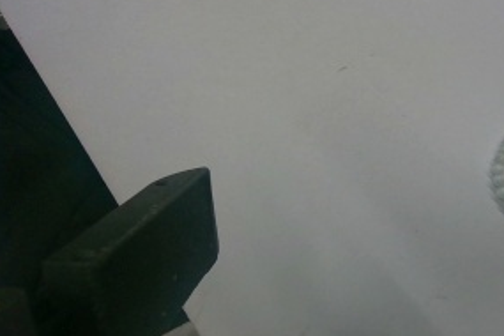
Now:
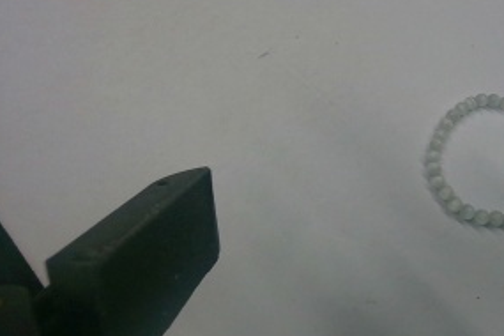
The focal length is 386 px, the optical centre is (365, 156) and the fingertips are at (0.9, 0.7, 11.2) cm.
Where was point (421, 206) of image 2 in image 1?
[486, 215]
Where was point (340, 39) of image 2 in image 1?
[411, 59]
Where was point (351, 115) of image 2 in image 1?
[421, 128]
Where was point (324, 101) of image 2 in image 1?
[397, 113]
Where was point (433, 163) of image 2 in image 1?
[498, 175]
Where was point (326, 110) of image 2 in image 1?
[399, 121]
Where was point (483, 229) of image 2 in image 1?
out of view
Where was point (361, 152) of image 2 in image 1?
[431, 162]
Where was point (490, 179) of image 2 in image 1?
out of view
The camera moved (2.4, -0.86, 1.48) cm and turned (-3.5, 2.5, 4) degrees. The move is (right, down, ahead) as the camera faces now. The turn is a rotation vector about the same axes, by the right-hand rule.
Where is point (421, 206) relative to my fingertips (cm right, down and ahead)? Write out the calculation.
Match in image 1: (486, 215)
Lens distortion: small
With the camera's turn undone = (486, 215) rotated by (3.5, -2.5, -4) degrees = (470, 183)
Parallax in x = 470 - 421 = 49 px
Pixels from centre = 470 - 365 = 105 px
Depth = (focal length * move right - pixels from centre * move ahead) / parallax = (386 * 2.4 - 105 * 1.48) / 49 = (926.4 - 155.4) / 49 = 771 / 49 = 15.7 cm
Right of the camera = (x - centre x) * depth / focal length = (421 - 365) * 15.7 / 386 = 2.3 cm
Down from the camera = (y - centre y) * depth / focal length = (206 - 156) * 15.7 / 386 = 2.0 cm
From the fingertips = (right, down, depth) - fingertips = (2.3, 2.0, 15.7) - (0.9, 0.7, 11.2) = (1.4, 1.3, 4.5) cm
Would closing now pinch that exact spot? no
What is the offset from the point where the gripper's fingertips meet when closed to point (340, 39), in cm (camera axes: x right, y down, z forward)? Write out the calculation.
Match in image 1: (411, 59)
Lens distortion: small
With the camera's turn undone = (411, 59) rotated by (3.5, -2.5, -4) degrees = (387, 32)
Parallax in x = 387 - 340 = 47 px
Pixels from centre = 387 - 365 = 22 px
Depth = (focal length * move right - pixels from centre * move ahead) / parallax = (386 * 2.4 - 22 * 1.48) / 47 = (926.4 - 32.56) / 47 = 893.84 / 47 = 19.0 cm
Right of the camera = (x - centre x) * depth / focal length = (340 - 365) * 19.0 / 386 = -1.2 cm
Down from the camera = (y - centre y) * depth / focal length = (39 - 156) * 19.0 / 386 = -5.8 cm
From the fingertips = (right, down, depth) - fingertips = (-1.2, -5.8, 19.0) - (0.9, 0.7, 11.2) = (-2.1, -6.5, 7.8) cm
Would closing now pinch that exact spot? no
